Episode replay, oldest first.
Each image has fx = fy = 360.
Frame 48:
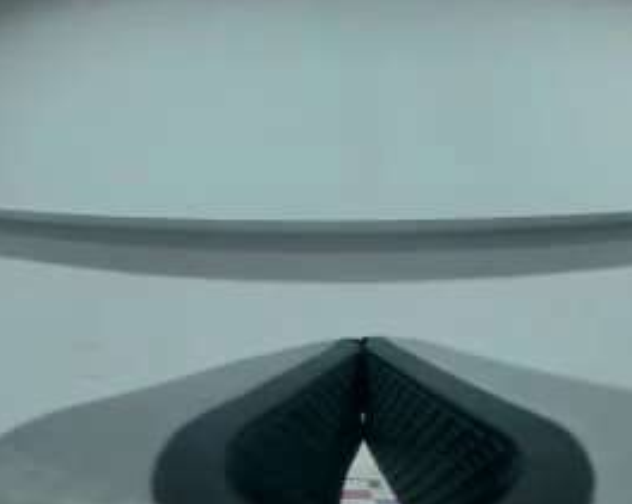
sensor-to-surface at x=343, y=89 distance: 45.1 in
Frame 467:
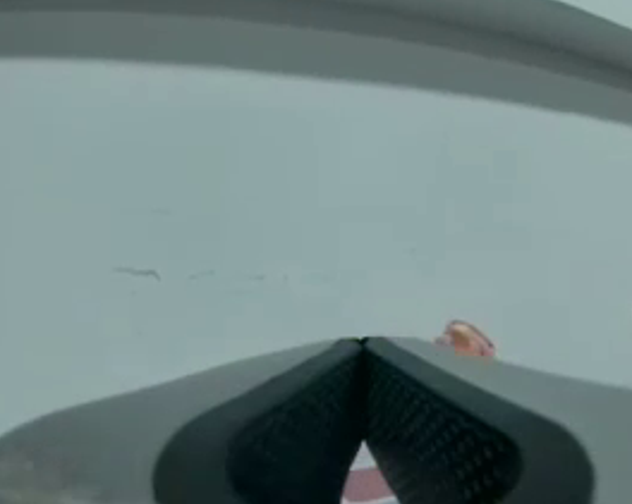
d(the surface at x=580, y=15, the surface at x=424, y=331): 26.4 in
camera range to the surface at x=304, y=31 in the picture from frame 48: 48.6 in
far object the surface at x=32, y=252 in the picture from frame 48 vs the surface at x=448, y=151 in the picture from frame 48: the surface at x=32, y=252 in the picture from frame 48
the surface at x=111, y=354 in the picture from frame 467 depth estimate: 22.1 in
